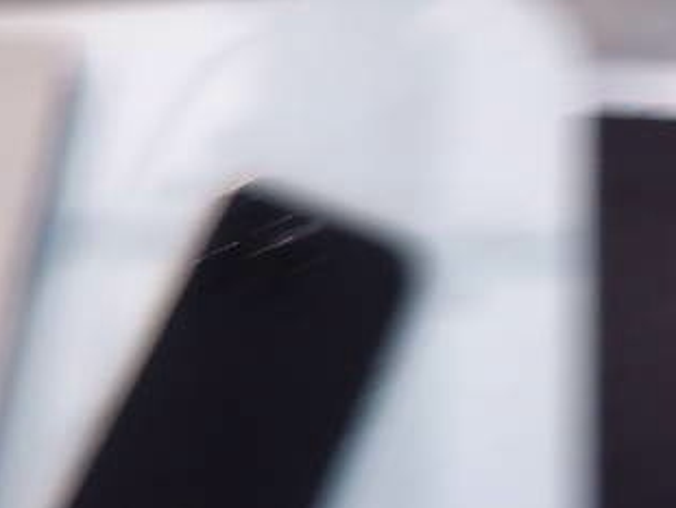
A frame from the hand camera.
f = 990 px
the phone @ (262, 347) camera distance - 34.0 cm
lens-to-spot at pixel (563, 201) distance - 36.4 cm
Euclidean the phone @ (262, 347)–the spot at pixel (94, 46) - 14.7 cm
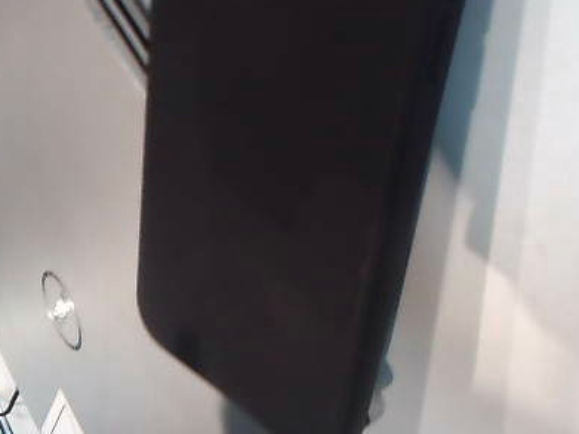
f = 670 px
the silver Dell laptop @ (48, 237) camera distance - 30.2 cm
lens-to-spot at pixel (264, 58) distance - 14.9 cm
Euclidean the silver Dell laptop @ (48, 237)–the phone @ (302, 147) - 19.2 cm
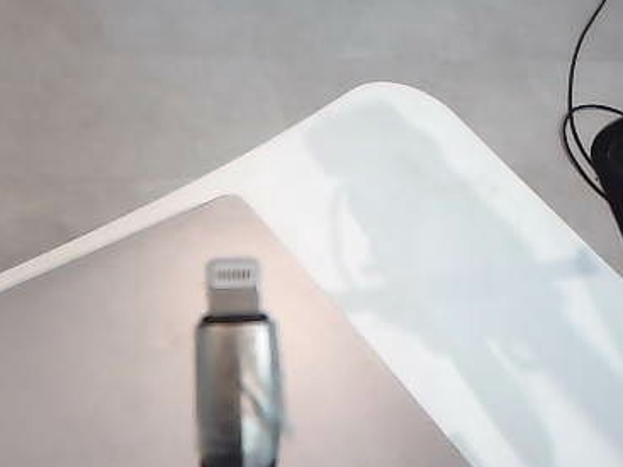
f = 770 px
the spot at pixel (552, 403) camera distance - 41.6 cm
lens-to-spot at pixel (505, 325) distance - 44.2 cm
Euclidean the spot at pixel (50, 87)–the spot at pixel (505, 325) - 115.7 cm
